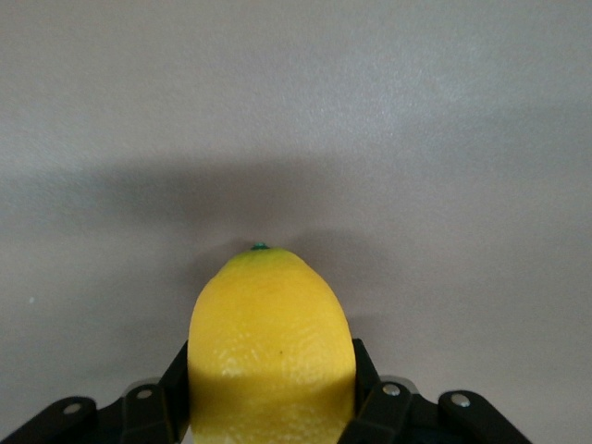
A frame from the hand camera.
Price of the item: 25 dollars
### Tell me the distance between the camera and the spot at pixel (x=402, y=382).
It's about 123 millimetres away.

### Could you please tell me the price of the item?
25 dollars

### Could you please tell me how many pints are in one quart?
Two pints

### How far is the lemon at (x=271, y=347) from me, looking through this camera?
Around 118 millimetres.

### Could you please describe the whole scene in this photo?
A yellow lemon with a small green tip is held between two black gripper fingers at the bottom of the picture. Behind it is a plain grey surface with some soft shadows across it.

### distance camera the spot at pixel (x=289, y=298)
About 130 millimetres.

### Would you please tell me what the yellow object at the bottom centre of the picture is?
It is a lemon, possibly a toy one.

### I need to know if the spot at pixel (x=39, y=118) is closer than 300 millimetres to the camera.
Yes.

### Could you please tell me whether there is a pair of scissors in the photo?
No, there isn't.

